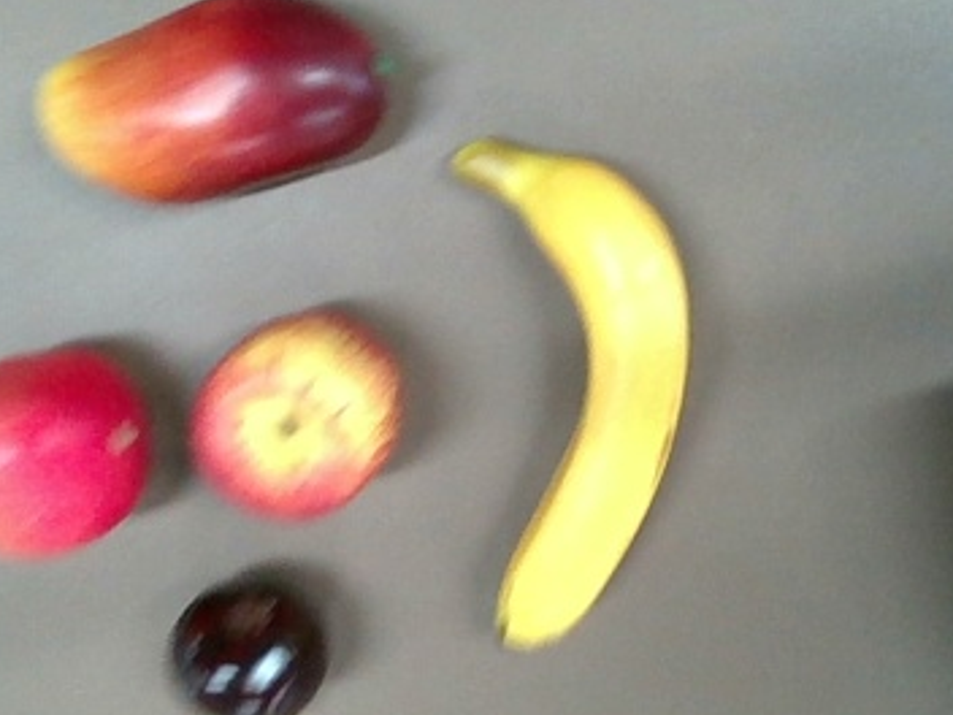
Exchanging the banana with the small dark purple fruit seen at [250, 645], does the banana travel toward the image's right or left side? Format: JSON
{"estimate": "left"}
Suppose a bug flipped the camera feed horizontally. Would the apple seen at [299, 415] then show up to the right or left of the banana? Format: JSON
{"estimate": "right"}
For a narrow frame that holds only half the photo, right or left, which half should go in so the apple is included? Format: JSON
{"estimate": "left"}
